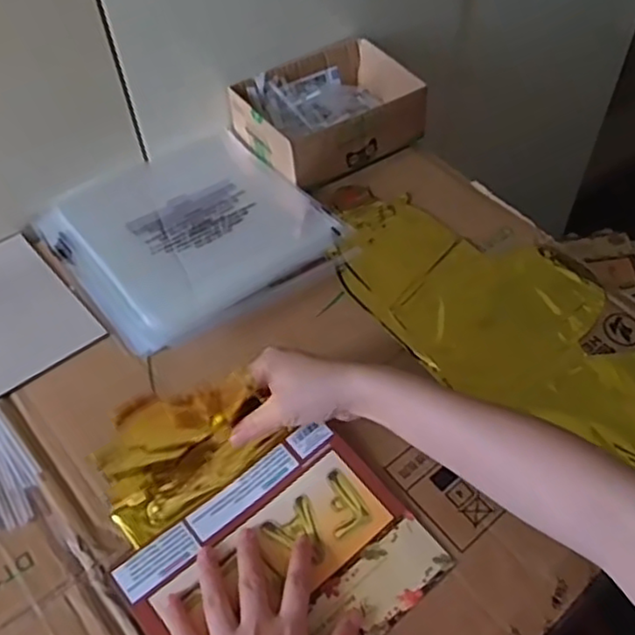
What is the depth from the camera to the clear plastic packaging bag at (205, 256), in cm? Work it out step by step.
Edge pixels: (82, 291), (281, 175)
Actual size parallel to the image plane ~ 23.0 cm
Size in pixels = sqrt((281 - 82)**2 + (291 - 175)**2) = 230 px
Focal length ~ 690 px
Depth = focal length * actual size / size in pixels = 690 * 23.0 / 230 = 69.0 cm
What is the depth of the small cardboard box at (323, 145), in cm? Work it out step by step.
Edge pixels: (248, 147), (419, 78)
Actual size parallel to the image plane ~ 20.6 cm
Size in pixels = sqrt((419 - 248)**2 + (147 - 78)**2) = 184 px
Depth = focal length * actual size / size in pixels = 690 * 20.6 / 184 = 77.3 cm
